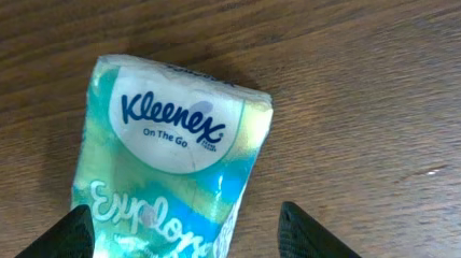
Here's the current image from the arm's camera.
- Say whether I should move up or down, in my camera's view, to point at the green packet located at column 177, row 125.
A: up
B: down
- A
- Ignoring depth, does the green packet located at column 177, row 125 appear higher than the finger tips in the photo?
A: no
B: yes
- B
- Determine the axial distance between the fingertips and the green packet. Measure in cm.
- 1.1 cm
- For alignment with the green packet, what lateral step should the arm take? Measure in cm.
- 0.2 cm left
